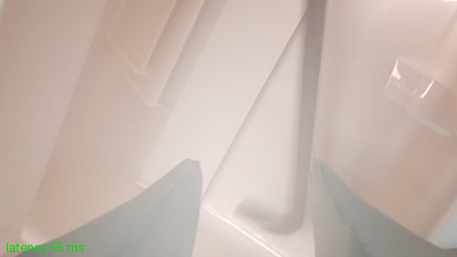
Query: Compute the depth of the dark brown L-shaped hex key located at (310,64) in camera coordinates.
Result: 264 mm.
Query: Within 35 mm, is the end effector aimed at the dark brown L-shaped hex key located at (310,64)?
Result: No.
